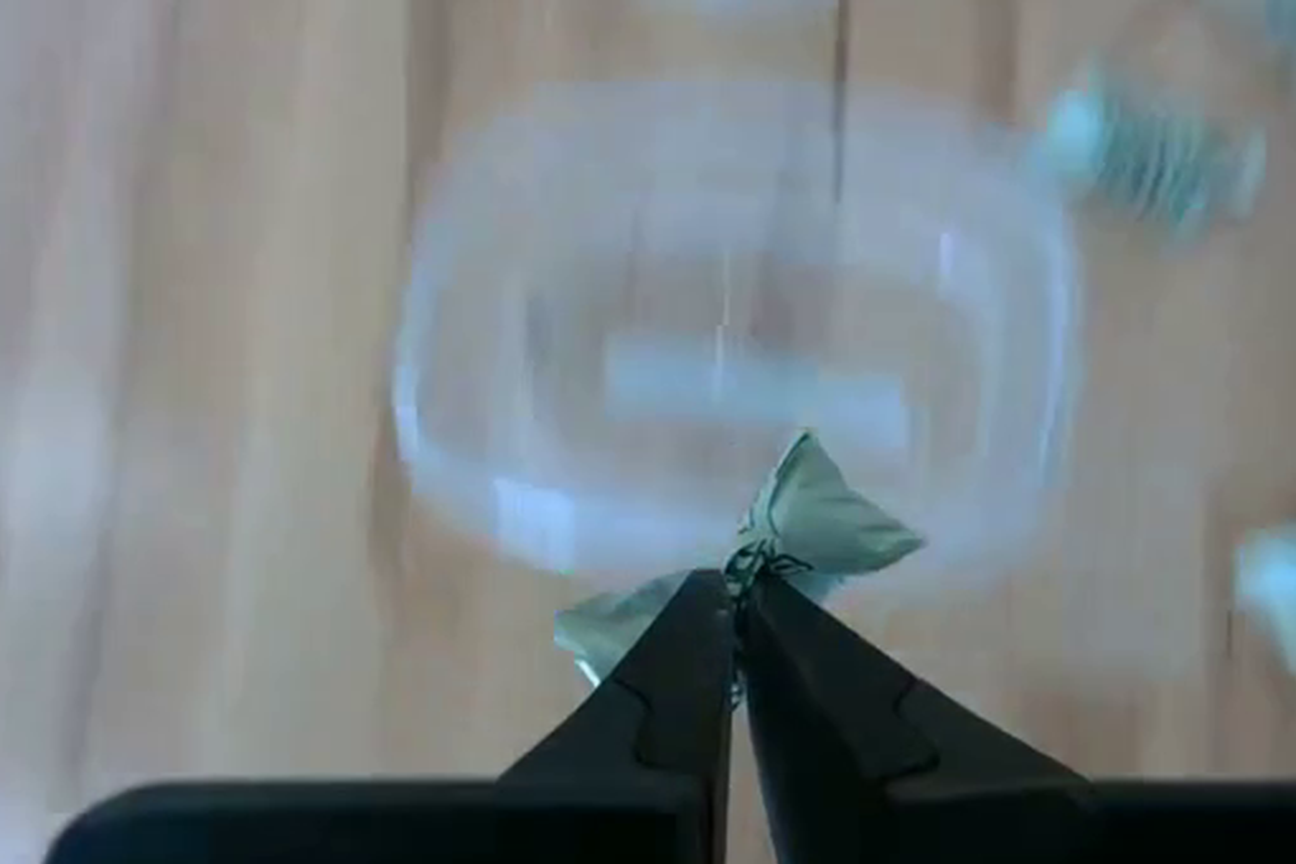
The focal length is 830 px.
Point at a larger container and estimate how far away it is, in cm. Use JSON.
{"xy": [733, 265], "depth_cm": 22.3}
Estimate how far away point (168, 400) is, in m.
0.259
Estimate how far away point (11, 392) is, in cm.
27.3
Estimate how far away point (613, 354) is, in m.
0.226
